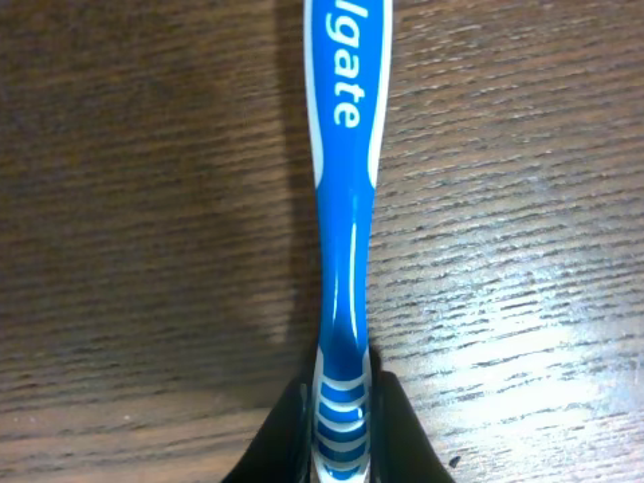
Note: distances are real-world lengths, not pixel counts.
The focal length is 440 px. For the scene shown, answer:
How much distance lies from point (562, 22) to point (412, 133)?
0.104 ft

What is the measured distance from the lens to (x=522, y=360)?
99 mm

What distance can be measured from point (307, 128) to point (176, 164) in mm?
25

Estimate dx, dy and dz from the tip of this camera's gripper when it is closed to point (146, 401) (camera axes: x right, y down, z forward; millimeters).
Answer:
(-39, 1, 1)

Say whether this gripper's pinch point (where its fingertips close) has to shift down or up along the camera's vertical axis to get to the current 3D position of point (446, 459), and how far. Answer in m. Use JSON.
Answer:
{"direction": "down", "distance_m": 0.020}

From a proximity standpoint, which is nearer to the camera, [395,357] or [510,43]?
[510,43]

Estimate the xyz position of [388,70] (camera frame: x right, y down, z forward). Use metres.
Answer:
(0.011, -0.029, 0.073)

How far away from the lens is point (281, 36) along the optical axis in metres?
0.073

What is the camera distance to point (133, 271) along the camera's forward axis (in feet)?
0.281

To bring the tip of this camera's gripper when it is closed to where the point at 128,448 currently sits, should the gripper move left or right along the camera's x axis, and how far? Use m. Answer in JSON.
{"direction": "left", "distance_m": 0.045}

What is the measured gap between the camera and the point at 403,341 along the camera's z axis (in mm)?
95

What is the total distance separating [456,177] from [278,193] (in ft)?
0.112

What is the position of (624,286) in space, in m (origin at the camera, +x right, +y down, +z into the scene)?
(0.066, 0.010, 0.094)

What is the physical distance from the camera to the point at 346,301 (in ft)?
0.269

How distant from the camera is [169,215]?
0.082m

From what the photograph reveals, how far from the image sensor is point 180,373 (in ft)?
0.309

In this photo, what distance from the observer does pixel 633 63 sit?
78 mm

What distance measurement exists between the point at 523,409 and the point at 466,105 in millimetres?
73

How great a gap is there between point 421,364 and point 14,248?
0.283ft

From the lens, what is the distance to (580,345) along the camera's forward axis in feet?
0.324

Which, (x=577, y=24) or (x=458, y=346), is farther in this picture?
(x=458, y=346)

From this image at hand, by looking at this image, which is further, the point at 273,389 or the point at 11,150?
the point at 273,389

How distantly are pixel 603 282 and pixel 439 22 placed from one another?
65 millimetres

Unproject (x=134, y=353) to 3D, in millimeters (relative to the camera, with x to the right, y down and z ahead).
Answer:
(-39, 24, 92)

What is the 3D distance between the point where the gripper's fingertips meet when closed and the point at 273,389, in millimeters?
12
